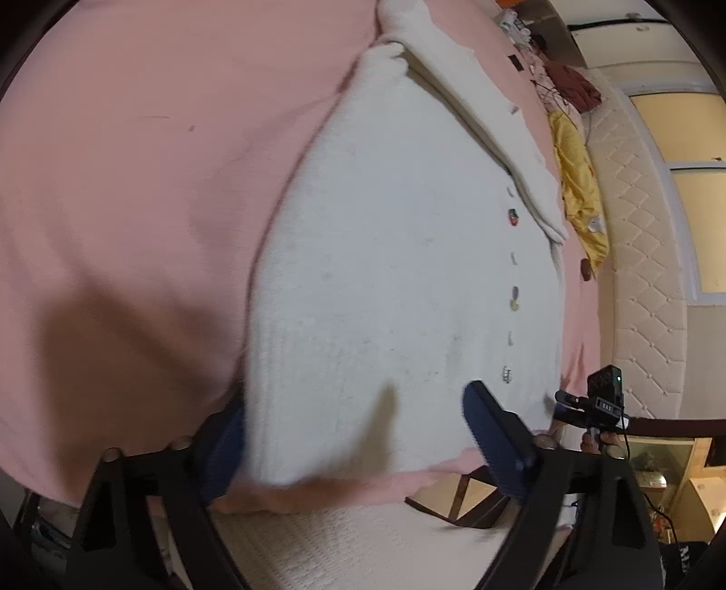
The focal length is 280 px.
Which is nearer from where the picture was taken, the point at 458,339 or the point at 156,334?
the point at 156,334

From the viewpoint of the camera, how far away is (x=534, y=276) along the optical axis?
324 millimetres

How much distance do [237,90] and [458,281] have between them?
0.196 meters

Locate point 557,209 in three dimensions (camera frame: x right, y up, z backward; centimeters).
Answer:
(36.9, 18.8, -40.8)

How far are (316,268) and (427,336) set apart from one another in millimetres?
91

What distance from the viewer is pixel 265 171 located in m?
0.113

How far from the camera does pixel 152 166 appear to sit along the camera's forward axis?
0.080 m

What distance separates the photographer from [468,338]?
8.12 inches

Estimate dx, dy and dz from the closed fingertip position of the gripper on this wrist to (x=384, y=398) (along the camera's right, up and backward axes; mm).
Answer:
(12, -13, -15)

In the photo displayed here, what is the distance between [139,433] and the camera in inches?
2.99

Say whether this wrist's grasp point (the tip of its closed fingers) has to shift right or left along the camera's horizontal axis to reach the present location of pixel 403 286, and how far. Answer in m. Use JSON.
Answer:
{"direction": "right", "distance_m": 0.025}

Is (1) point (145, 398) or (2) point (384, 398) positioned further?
(2) point (384, 398)

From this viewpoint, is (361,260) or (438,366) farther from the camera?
(438,366)

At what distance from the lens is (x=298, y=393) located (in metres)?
0.108

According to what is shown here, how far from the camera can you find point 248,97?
0.105m

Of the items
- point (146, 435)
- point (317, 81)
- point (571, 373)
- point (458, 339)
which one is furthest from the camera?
point (571, 373)

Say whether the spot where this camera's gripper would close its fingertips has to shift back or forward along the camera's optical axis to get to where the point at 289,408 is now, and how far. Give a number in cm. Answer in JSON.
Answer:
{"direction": "back", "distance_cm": 2.6}

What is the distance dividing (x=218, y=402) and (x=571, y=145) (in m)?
1.139

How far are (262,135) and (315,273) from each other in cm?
7.6

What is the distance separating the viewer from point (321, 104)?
134 millimetres

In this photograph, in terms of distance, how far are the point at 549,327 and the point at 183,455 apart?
459 millimetres

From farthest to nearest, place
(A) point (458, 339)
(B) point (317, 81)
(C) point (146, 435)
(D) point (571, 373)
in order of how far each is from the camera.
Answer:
(D) point (571, 373), (A) point (458, 339), (B) point (317, 81), (C) point (146, 435)

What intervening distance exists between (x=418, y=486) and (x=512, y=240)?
26.7 cm

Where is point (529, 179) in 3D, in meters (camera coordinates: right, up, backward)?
(0.238, 0.185, -0.314)

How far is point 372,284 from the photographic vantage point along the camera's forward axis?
0.145 m

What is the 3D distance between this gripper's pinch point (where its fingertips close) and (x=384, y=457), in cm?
5.3

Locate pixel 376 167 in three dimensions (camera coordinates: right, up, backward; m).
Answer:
(0.009, 0.086, -0.154)
